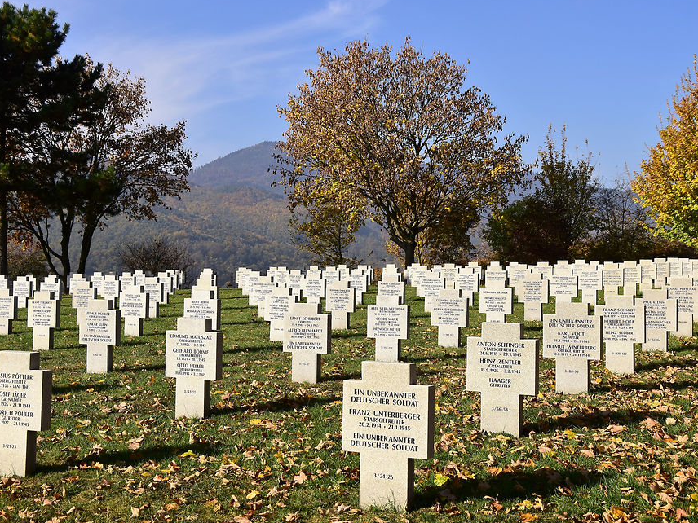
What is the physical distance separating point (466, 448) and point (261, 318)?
11.7m

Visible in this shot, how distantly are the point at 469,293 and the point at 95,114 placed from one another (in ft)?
81.1

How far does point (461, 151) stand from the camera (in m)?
34.5

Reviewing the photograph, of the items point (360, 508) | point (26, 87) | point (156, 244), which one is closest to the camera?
point (360, 508)

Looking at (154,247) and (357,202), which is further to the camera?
(154,247)

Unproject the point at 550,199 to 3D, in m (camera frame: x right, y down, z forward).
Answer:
(14.12, -4.31, 43.66)

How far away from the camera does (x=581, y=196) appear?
43.2m

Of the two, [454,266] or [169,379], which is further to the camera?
[454,266]

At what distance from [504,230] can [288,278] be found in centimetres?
2452

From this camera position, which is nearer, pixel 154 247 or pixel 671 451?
pixel 671 451

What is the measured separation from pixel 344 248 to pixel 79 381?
4302 cm

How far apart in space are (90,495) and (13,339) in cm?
1016

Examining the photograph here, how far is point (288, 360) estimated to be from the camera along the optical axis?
1146cm

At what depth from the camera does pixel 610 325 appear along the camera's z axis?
10.1 m

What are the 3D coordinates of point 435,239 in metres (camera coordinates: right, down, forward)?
(6.42, -1.61, 46.60)

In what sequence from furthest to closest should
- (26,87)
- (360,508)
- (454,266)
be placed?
(26,87), (454,266), (360,508)

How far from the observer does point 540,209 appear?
1682 inches

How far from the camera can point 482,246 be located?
214ft

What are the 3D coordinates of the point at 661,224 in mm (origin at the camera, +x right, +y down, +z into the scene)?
(16705, -1983, 33323)

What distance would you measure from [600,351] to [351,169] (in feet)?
84.2

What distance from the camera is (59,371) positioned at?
1075cm

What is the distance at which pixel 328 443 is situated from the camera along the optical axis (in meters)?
6.72

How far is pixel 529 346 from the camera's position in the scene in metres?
6.99
